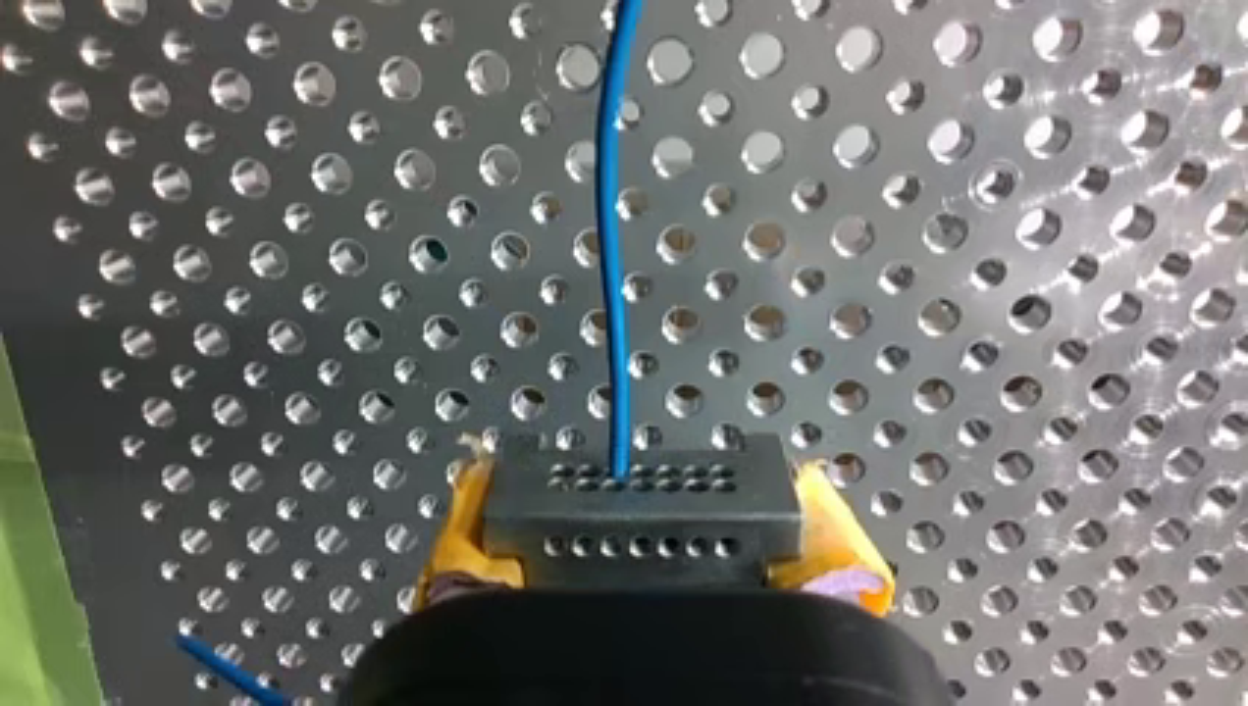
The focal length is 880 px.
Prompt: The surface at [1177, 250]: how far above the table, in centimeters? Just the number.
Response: 0.0

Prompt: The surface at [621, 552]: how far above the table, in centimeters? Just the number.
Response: 10.1

